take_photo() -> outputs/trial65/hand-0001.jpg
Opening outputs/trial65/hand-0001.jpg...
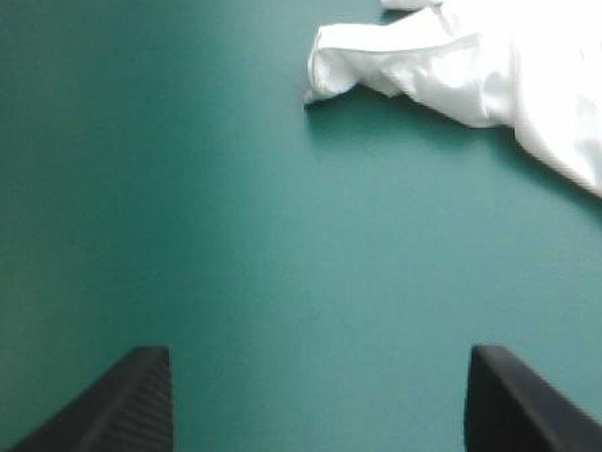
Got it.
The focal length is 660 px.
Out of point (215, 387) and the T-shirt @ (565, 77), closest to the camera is point (215, 387).
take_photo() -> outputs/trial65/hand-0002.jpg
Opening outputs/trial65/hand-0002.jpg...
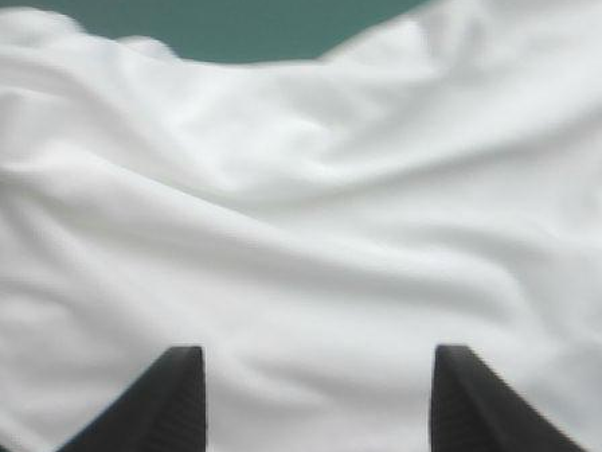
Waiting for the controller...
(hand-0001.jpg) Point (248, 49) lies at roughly 53 centimetres from the camera.
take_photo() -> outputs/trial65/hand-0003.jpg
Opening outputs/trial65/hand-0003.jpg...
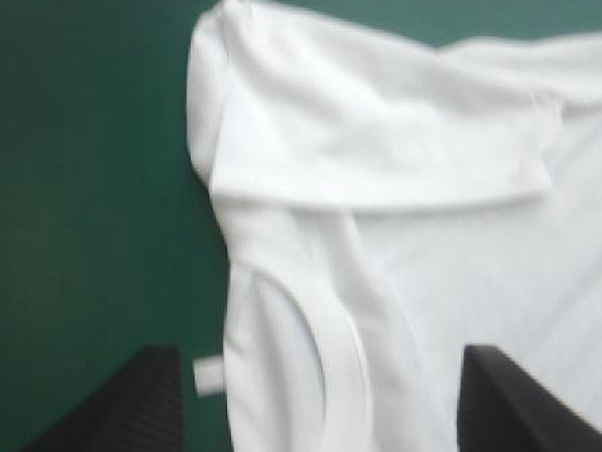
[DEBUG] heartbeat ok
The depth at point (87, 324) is 37 centimetres.
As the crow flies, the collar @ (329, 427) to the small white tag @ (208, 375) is 7 centimetres.
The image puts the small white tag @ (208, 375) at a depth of 34 centimetres.
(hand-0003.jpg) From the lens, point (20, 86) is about 44 centimetres away.
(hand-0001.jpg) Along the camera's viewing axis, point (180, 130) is 47 centimetres out.
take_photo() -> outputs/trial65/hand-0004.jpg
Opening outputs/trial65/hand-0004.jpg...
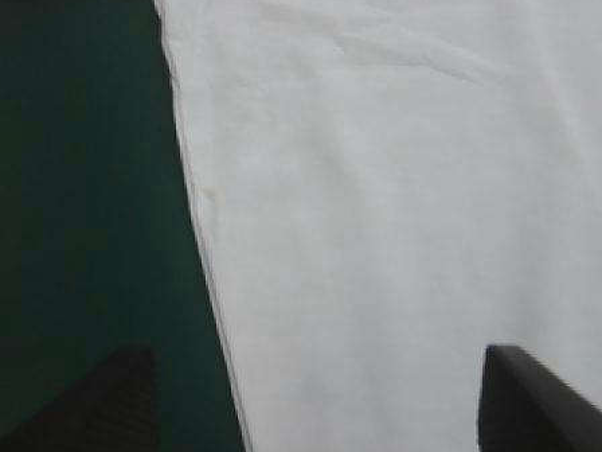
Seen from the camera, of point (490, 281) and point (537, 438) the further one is point (490, 281).
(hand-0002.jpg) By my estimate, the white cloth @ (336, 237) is 32 centimetres from the camera.
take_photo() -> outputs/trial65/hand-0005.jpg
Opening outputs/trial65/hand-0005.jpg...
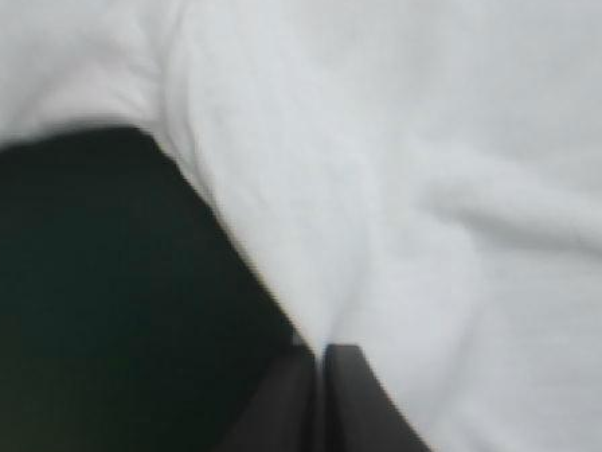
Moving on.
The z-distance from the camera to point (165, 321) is 17 centimetres.
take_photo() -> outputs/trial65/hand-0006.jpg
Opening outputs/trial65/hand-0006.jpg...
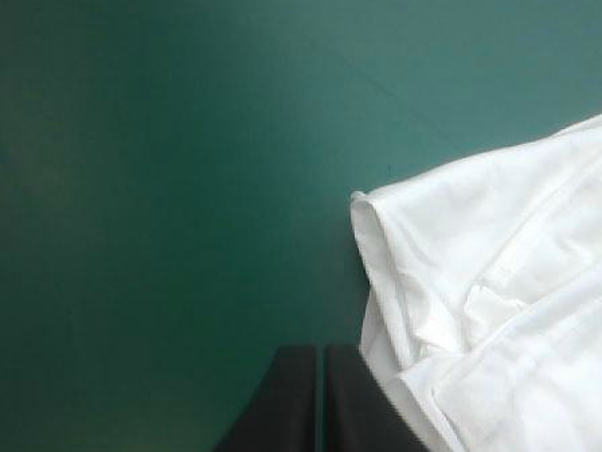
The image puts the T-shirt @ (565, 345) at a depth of 31 centimetres.
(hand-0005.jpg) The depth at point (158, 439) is 17 centimetres.
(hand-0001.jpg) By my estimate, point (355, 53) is 46 centimetres from the camera.
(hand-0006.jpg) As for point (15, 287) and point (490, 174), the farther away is point (15, 287).
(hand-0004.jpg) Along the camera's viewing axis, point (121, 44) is 29 centimetres out.
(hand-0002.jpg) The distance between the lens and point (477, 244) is 32 centimetres.
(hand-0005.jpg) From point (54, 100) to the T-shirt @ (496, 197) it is 12 centimetres.
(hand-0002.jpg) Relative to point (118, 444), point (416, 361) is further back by 22 centimetres.
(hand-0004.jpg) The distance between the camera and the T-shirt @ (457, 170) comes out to 27 centimetres.
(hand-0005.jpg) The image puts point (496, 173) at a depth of 18 centimetres.
